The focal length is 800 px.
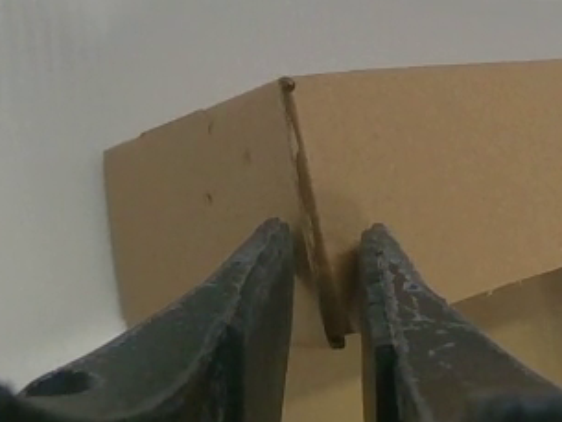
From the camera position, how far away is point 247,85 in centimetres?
25.0

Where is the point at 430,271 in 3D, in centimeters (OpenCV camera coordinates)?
(3.0, 1.2, 15.8)

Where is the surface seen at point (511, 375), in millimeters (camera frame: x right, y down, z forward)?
(23, 16, 78)

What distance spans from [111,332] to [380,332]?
147mm

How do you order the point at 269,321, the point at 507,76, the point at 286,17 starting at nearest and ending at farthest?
the point at 269,321 → the point at 507,76 → the point at 286,17

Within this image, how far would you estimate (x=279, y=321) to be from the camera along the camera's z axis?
130 mm

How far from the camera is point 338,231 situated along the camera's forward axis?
15.0 centimetres

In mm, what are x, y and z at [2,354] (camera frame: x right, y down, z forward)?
(-69, 36, 212)

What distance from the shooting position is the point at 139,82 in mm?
231

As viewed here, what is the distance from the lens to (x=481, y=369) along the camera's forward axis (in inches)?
3.09

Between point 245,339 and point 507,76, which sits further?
point 507,76

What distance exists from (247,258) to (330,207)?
34mm

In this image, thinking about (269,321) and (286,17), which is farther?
(286,17)

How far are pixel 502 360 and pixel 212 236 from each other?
0.347 feet

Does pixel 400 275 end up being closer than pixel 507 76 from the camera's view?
Yes

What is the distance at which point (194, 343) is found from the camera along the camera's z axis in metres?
0.089

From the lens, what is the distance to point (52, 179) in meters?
0.219

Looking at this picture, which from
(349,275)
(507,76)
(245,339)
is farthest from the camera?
(507,76)

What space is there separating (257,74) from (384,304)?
0.536 ft

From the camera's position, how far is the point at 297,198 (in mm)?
151

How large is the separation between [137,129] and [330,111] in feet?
0.303

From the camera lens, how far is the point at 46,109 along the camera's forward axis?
0.218 m
